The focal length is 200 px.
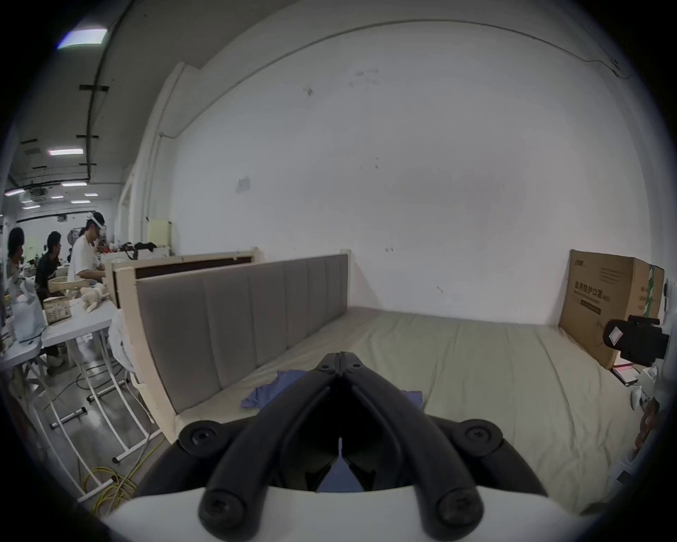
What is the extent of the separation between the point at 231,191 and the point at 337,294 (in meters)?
1.59

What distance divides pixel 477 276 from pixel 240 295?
119.6 centimetres

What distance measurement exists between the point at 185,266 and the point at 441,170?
5.593 ft

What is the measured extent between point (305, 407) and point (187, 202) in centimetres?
327.8

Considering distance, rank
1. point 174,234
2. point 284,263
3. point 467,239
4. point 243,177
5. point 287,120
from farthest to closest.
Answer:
point 174,234 → point 243,177 → point 287,120 → point 467,239 → point 284,263

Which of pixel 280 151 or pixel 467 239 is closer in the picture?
pixel 467 239

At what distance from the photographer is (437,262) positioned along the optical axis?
110.2 cm

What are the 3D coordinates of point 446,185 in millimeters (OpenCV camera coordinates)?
(641, -514, 1013)

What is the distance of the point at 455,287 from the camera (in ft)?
3.51

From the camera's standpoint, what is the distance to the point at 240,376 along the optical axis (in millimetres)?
534

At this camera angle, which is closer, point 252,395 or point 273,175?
point 252,395

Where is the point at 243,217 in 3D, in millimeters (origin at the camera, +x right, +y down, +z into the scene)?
(-901, -516, 1727)

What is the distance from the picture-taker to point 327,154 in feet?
4.29

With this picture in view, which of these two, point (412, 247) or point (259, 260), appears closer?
point (412, 247)

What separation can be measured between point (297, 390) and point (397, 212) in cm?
122.5

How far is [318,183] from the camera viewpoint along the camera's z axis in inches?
53.62

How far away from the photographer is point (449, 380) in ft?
1.72

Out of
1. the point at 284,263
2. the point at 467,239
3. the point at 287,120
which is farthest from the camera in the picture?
the point at 287,120

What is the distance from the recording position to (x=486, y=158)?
2.849ft

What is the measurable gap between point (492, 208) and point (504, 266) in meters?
0.35

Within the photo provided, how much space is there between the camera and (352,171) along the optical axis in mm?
1250

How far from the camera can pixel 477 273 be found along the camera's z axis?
100.0cm

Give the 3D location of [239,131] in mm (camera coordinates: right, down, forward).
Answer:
(-1084, -1541, 1676)
